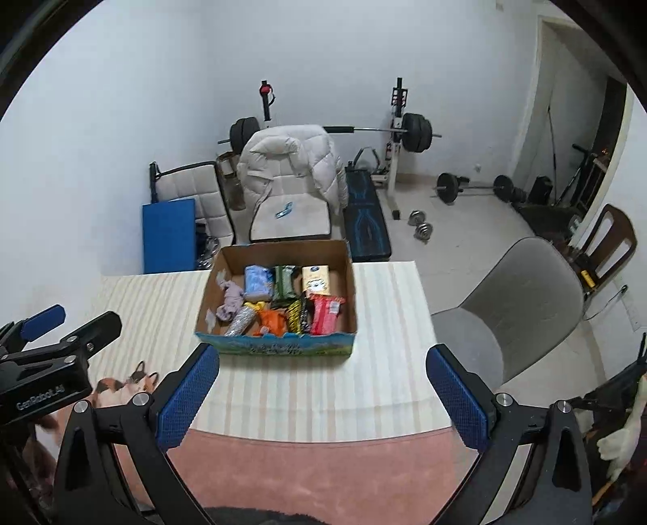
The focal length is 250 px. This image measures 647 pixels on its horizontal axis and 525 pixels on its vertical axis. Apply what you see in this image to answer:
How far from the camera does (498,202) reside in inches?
80.17

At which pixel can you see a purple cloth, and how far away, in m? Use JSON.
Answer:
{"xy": [231, 301], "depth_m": 0.566}

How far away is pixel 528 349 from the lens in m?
0.601

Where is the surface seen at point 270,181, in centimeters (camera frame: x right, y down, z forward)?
(-30.0, -51.6, 132.7)

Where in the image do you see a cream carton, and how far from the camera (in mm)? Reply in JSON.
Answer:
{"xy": [316, 280], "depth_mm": 586}

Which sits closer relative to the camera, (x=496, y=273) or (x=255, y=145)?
(x=496, y=273)

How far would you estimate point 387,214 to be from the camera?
1.899 m

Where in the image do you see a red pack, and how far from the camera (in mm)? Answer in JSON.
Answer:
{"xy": [326, 314], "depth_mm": 529}

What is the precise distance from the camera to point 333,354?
512 mm

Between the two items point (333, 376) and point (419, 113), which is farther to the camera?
point (419, 113)

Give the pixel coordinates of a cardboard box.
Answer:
[348, 275]

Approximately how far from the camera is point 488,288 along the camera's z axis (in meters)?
0.771

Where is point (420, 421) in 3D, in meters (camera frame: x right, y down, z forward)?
(0.197, 0.303, 0.416)

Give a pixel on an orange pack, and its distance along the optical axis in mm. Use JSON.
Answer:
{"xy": [272, 321], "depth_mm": 528}

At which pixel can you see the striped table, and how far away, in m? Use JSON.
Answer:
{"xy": [384, 364], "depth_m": 0.505}

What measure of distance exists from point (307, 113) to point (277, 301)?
1718mm

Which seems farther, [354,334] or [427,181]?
[427,181]

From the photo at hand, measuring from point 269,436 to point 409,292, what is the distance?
0.479 metres

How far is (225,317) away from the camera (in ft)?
1.808

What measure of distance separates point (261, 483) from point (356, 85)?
220.1cm

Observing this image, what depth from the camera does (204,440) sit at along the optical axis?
0.394 metres

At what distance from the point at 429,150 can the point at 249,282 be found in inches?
81.43

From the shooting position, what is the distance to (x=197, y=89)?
120.7cm
